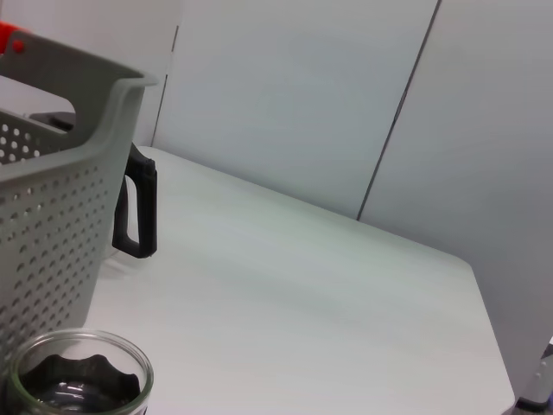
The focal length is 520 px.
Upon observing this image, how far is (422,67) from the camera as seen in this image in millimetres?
805

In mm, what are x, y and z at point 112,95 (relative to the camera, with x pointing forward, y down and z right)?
(292, -64, -87)

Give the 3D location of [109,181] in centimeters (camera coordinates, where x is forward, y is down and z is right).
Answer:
(33.0, -1.9, -10.1)

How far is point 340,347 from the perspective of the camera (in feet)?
1.570

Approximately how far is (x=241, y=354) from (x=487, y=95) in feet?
1.924

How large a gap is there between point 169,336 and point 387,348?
21.2 centimetres

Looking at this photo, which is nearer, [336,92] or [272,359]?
[272,359]

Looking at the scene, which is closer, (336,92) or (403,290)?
(403,290)

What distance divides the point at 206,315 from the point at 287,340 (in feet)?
0.242

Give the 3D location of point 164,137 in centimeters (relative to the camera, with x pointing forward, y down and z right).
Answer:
(92.9, -13.0, -18.7)

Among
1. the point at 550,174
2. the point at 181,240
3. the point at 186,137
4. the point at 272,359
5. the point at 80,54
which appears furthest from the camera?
the point at 186,137

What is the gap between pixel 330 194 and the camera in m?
0.886

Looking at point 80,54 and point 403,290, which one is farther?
point 403,290

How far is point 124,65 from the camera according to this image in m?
0.363

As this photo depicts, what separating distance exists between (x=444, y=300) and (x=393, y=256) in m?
0.116

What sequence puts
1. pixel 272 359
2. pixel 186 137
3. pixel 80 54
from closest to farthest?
pixel 80 54 → pixel 272 359 → pixel 186 137

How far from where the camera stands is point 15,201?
0.240m

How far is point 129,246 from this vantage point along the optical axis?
48.3 cm

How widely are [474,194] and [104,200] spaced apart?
65.5 centimetres

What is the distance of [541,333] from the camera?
2.838 feet

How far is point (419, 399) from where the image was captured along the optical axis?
1.436ft

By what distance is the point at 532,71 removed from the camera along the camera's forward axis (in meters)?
0.774

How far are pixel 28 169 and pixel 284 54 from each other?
0.671m
